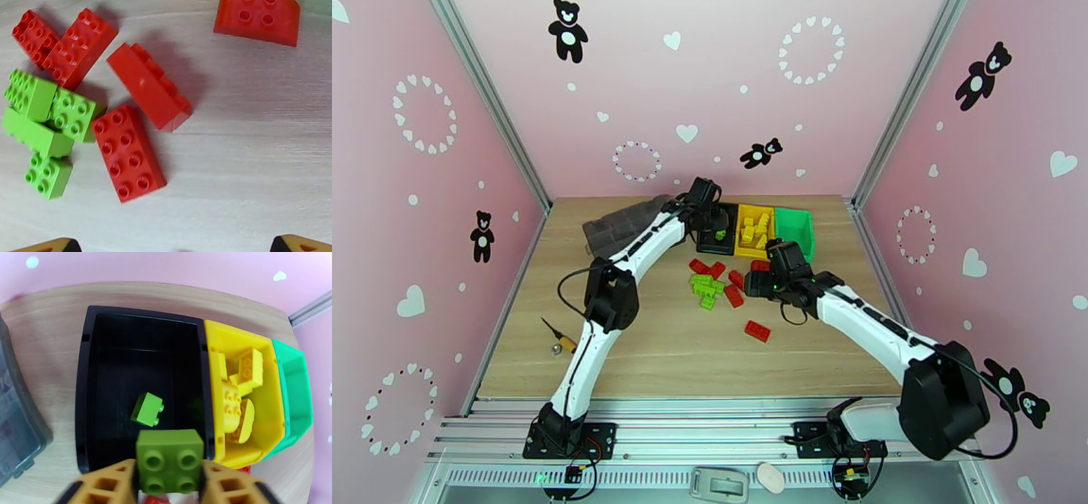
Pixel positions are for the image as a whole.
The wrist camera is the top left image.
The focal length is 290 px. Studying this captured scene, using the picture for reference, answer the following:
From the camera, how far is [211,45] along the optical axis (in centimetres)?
20.8

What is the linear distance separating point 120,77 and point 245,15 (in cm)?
9.6

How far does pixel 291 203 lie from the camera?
0.185 m

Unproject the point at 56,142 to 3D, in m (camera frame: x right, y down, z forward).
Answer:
(-0.084, 0.014, 0.214)

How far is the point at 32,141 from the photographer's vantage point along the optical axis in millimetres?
214

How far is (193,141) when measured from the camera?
208 millimetres

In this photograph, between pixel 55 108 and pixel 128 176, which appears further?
pixel 55 108

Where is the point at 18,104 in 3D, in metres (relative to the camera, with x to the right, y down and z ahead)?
(-0.118, -0.016, 0.210)

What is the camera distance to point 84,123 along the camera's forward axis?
0.214 meters

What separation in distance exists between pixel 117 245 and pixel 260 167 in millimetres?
128

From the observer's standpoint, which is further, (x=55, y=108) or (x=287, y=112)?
(x=55, y=108)

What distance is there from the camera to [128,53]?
19.3 centimetres

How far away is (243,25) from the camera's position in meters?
0.184

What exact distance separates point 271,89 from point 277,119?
21mm

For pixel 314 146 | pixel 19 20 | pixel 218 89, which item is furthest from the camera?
pixel 19 20

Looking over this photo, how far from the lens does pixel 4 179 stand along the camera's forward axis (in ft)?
0.861

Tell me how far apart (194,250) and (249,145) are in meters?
0.087
